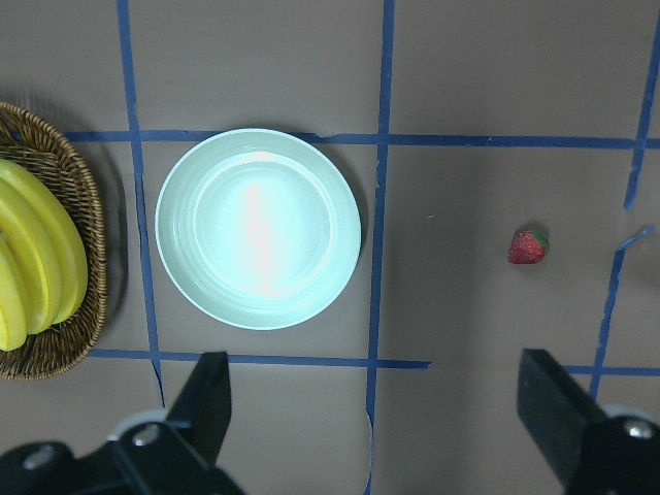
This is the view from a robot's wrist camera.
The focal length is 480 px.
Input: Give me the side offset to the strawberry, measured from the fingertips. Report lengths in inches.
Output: Right 6.3 inches
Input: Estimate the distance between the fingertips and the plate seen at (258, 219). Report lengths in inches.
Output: Approximately 13.2 inches
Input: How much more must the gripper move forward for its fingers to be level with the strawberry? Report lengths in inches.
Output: Approximately 11.5 inches
